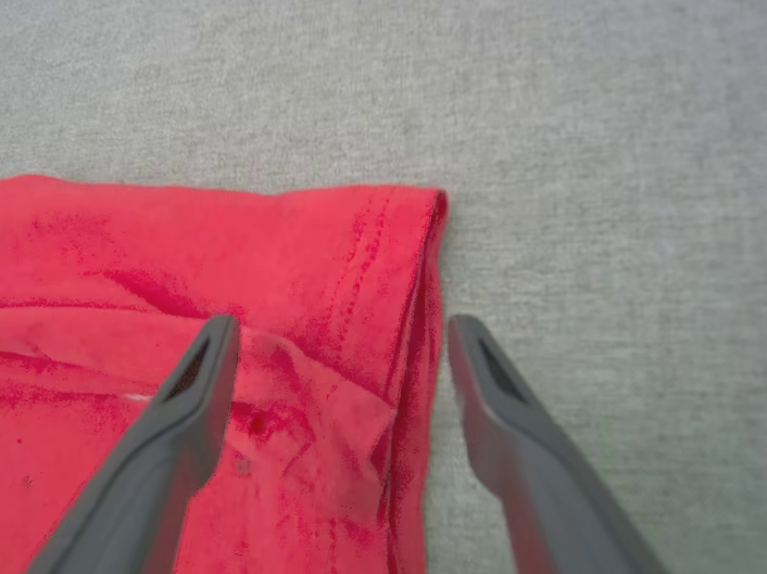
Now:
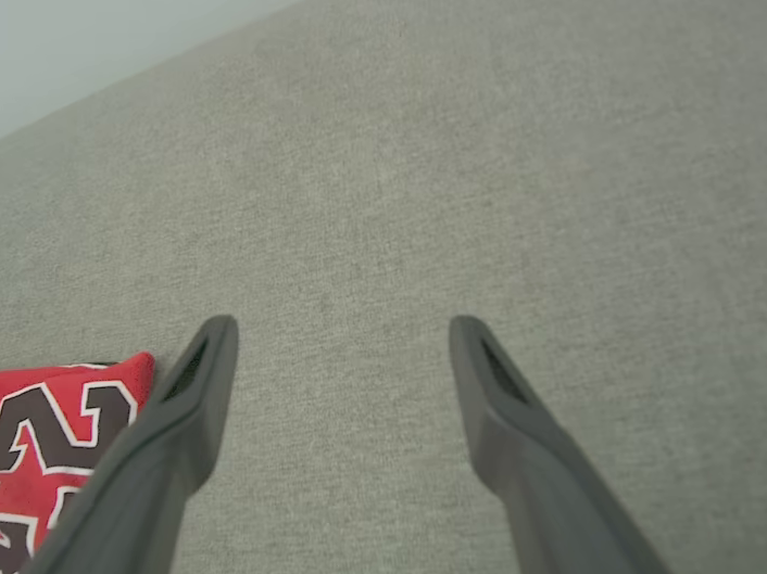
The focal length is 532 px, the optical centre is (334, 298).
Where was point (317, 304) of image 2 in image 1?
[397, 124]
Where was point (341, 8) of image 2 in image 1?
out of view
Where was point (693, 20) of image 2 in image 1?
out of view
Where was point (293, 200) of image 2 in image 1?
out of view
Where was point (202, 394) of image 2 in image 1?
on the gripper
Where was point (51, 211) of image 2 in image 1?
out of view
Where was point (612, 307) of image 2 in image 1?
out of view
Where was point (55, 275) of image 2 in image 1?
[31, 60]
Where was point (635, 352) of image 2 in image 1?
out of view
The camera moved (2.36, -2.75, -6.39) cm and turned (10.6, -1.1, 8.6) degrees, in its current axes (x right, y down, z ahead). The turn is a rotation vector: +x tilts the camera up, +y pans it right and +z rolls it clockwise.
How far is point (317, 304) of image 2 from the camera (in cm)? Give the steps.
Same point in image 1: (397, 124)
Lens distortion: small
Without the rotation = (397, 124) rotated by (-10.6, 1.1, -8.6) degrees = (386, 220)
Disparity in y = 220 - 304 = -84 px
Pixels from centre = 220 - 298 = -78 px
Depth = (focal length · move down - pixels from centre · move ahead) / disparity = (532 · (-2.75) - (-78) · (-6.39)) / (-84) = (-1463 - 498.42) / (-84) = -1961.42 / (-84) = 23.4 cm
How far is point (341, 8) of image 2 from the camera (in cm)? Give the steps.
Same point in image 1: out of view, so can't triangulate
Depth ≈ 36.6 cm
